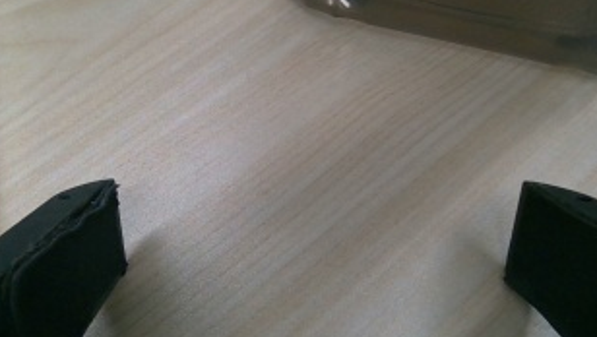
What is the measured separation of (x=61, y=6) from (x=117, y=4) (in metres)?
0.019

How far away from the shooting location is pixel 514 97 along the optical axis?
5.01 inches

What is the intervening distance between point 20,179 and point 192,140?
0.152 ft

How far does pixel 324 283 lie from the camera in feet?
0.326

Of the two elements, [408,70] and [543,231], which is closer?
[543,231]

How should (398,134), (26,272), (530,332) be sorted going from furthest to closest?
(398,134) → (530,332) → (26,272)

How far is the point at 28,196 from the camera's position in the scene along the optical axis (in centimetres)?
10.5

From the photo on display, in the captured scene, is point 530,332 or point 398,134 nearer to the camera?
point 530,332

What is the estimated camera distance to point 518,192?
11.3 cm

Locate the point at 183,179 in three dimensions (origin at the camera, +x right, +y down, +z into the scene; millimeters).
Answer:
(-30, 3, 110)

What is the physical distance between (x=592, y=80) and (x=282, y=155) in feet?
0.321

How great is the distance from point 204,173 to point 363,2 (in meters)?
0.078

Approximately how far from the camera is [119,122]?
116mm

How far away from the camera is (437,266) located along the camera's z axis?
0.103m

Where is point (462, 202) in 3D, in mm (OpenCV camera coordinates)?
(42, 9, 111)

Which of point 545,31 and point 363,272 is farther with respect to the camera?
point 545,31

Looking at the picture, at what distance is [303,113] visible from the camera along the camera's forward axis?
0.396ft

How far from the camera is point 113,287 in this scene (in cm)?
9.0

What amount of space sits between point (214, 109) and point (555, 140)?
3.80 inches

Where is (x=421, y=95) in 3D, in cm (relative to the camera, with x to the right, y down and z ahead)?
(3.6, -2.1, 12.6)

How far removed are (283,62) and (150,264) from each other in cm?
7.0

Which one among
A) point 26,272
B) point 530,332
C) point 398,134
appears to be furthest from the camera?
point 398,134

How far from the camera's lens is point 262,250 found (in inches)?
4.02
